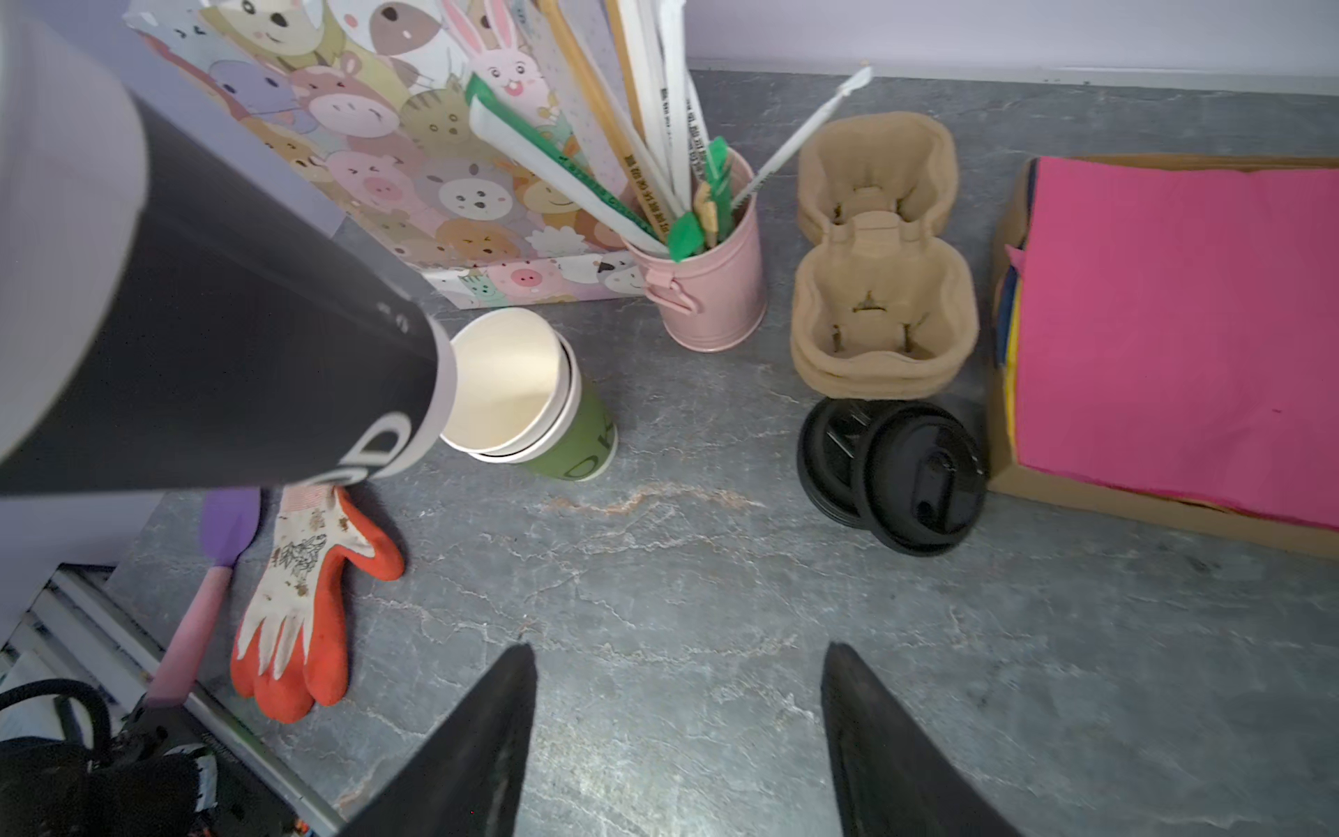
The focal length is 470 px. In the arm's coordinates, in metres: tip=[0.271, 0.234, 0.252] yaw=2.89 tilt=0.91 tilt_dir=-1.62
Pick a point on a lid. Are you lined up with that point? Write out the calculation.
Lid: at (918, 469)
Going straight down, the gripper lands at: (766, 647)
Offset right in the picture ≈ 0.100 m
Offset up in the picture ≈ 0.092 m
Picture right, in the arm's axes = (cos(yaw), sin(yaw)) = (cos(2.89), sin(2.89)) = (-0.969, 0.249)
Picture up, in the arm's axes = (-sin(yaw), cos(yaw)) = (-0.249, -0.969)
Move = offset right × picture right + offset up × picture up = 0.100 × (-0.969, 0.249) + 0.092 × (-0.249, -0.969) = (-0.120, -0.064) m
Target = tip + move = (0.271, 0.234) + (-0.120, -0.064) = (0.151, 0.170) m
Length of the move = √((-0.120)² + (-0.064)²) = 0.136 m
Lined up (within 0.02 m)? 0.136 ≥ 0.02, so no
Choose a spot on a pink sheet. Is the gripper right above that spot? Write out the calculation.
Pink sheet: at (1178, 326)
Going straight down, the gripper lands at: (766, 647)
Offset right in the picture ≈ 0.249 m
Offset up in the picture ≈ 0.158 m
Picture right, in the arm's axes = (cos(yaw), sin(yaw)) = (cos(2.89), sin(2.89)) = (-0.969, 0.249)
Picture up, in the arm's axes = (-sin(yaw), cos(yaw)) = (-0.249, -0.969)
Move = offset right × picture right + offset up × picture up = 0.249 × (-0.969, 0.249) + 0.158 × (-0.249, -0.969) = (-0.281, -0.091) m
Target = tip + move = (0.271, 0.234) + (-0.281, -0.091) = (-0.010, 0.143) m
Length of the move = √((-0.281)² + (-0.091)²) = 0.295 m
Lined up (within 0.02 m)? 0.295 ≥ 0.02, so no
